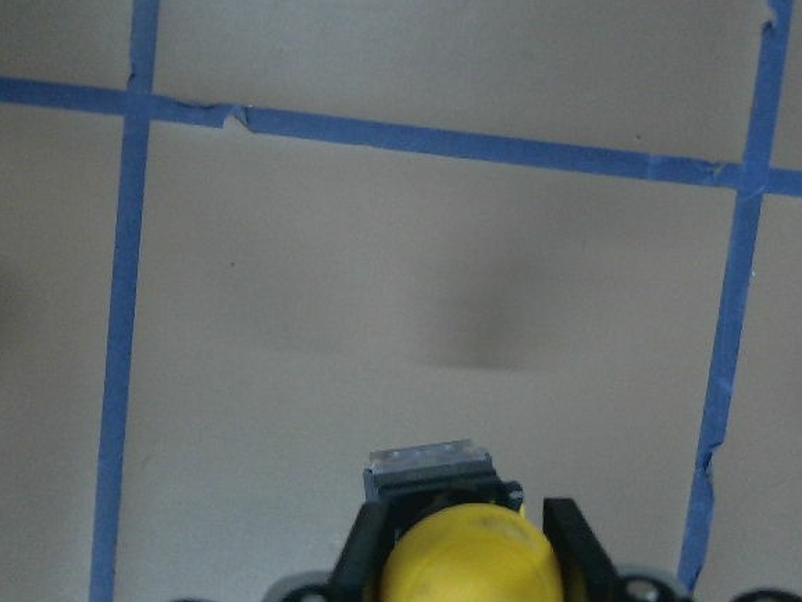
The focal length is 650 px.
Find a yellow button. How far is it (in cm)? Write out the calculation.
Position in the image: (471, 572)
Edges: (384, 572), (558, 572)
Span in pixels = 558 - 384 = 174 px
True span ≈ 3.7 cm
Depth = focal length × true span / span in pixels = 650 × 3.7 / 174 = 13.8 cm
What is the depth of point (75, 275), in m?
0.260
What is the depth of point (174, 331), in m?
0.261
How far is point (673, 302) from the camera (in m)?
0.254
